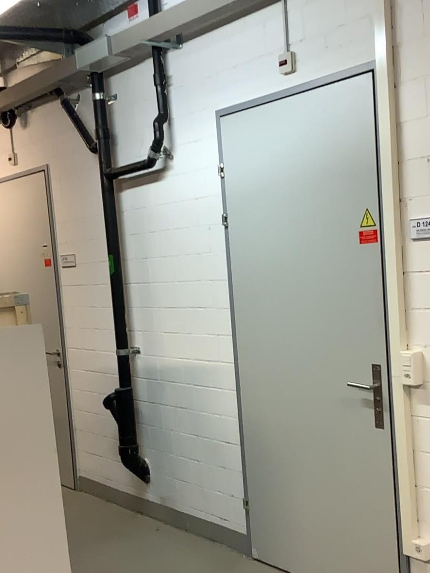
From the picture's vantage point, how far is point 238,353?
4.11 m

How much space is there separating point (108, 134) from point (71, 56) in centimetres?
50

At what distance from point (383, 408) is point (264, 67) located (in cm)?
168

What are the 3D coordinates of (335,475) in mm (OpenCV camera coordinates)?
(550, 869, 3556)

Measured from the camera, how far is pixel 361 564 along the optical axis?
11.3 feet

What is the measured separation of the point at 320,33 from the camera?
3.44 m

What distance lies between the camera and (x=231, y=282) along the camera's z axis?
4.10 metres

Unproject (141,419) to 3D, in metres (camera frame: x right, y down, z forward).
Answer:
(-0.46, 0.84, 4.95)

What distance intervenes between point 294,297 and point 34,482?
4.65 ft

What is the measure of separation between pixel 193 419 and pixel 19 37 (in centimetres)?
235

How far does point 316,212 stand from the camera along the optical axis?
3525mm

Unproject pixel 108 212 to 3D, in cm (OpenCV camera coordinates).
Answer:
(-66, -46, 501)

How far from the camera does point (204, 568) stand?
13.2 feet

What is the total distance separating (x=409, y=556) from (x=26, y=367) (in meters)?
1.79

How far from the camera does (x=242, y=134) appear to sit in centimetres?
392

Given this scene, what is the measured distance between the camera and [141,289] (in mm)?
4786

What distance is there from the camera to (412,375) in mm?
3158
